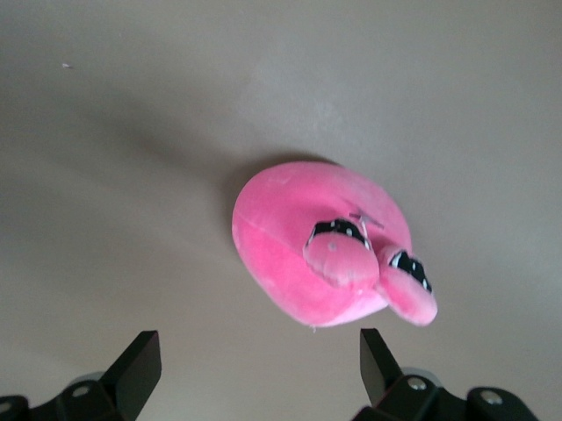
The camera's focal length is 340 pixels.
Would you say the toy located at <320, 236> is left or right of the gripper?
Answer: For the toy located at <320, 236>, it's right.
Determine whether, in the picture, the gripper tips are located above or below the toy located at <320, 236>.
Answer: In the picture, the gripper tips are below the toy located at <320, 236>.
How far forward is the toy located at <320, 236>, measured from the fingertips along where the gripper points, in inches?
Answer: 2.8 in in the pointing direction.
